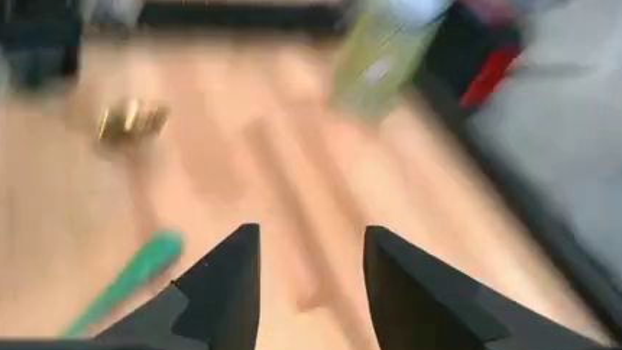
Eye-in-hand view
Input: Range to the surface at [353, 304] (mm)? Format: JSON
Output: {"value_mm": 327}
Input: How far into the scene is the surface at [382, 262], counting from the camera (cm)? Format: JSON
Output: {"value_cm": 9.3}
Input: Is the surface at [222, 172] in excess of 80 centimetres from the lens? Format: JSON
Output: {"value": false}
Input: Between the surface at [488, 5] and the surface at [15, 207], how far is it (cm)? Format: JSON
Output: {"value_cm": 183.6}
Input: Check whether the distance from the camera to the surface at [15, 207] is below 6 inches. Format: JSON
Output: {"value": false}
